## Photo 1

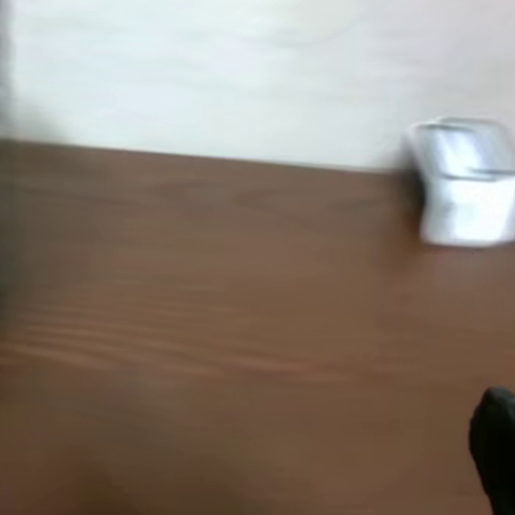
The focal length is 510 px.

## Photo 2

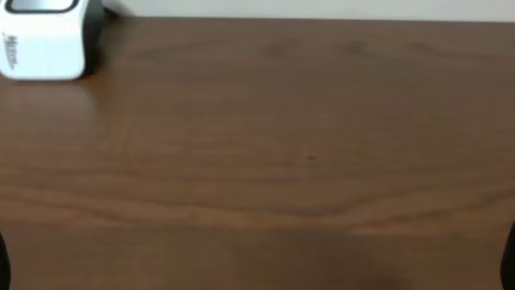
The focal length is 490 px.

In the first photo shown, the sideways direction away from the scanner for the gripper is left.
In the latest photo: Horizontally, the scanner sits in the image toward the left.
